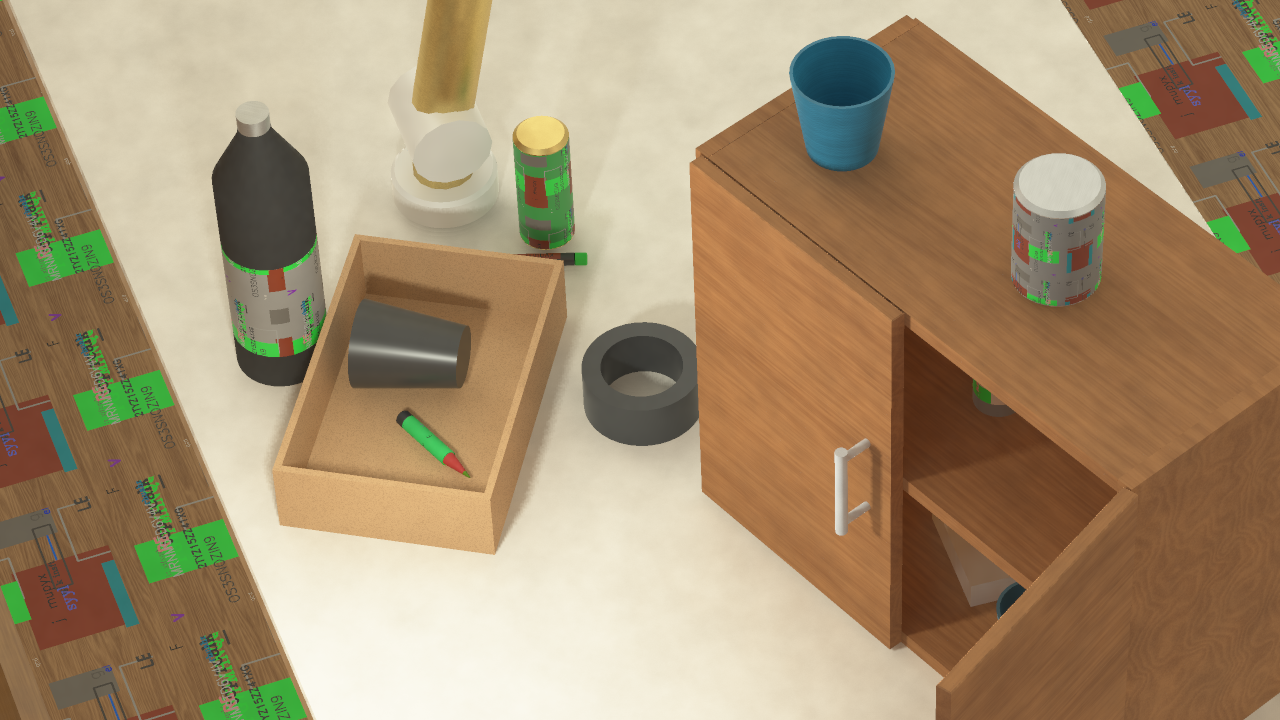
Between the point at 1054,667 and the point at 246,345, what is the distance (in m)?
0.975

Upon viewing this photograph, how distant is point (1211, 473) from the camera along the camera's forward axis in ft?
12.479

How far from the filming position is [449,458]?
4321mm

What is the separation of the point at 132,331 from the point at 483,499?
1.578m

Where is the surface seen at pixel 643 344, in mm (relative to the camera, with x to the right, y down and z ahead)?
(3, -14, 4382)

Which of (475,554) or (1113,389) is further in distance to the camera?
(475,554)

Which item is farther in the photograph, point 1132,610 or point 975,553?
point 975,553

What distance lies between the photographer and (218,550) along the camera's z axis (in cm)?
546.3

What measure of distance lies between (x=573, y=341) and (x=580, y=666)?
39.2 centimetres

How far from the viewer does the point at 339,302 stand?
438.2 cm

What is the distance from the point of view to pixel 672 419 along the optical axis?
4.329 m

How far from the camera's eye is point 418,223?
14.909ft

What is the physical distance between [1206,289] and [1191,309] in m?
0.026

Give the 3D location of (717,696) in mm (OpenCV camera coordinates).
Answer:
(68, 293, 4141)

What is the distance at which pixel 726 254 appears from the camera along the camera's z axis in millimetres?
4027

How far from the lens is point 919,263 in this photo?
12.809 ft

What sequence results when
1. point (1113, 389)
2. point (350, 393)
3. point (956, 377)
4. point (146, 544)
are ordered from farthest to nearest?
point (146, 544), point (350, 393), point (956, 377), point (1113, 389)
